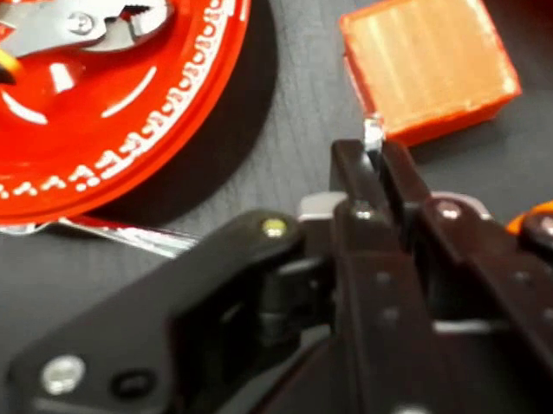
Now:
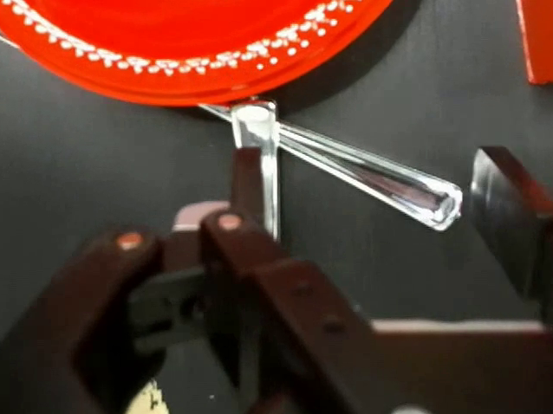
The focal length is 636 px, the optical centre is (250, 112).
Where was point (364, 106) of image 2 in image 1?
[237, 201]
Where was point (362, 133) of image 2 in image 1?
hidden
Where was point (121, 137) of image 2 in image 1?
[17, 271]
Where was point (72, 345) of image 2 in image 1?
on the gripper
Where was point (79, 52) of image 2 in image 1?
out of view
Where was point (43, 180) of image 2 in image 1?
out of view
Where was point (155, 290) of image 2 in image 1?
on the gripper
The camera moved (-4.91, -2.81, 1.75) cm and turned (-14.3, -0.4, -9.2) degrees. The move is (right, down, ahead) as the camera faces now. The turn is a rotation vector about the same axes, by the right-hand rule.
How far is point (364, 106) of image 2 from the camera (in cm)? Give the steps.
Match in image 1: (237, 201)
Lens distortion: small
Without the rotation = (237, 201) rotated by (14.3, 0.4, 9.2) degrees = (240, 39)
Shift in x = 240 − 364 = -124 px
Pixels from centre = 240 − 250 = -10 px
Depth = (focal length × move right − pixels from centre × move ahead) / shift = (636 × (-4.91) − (-10) × 1.75) / (-124) = (-3122.76 − (-17.5)) / (-124) = -3105.26 / (-124) = 25.0 cm
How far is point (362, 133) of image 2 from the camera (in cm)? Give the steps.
Match in image 1: hidden, so can't triangulate
Depth by eye ≈ 25.3 cm
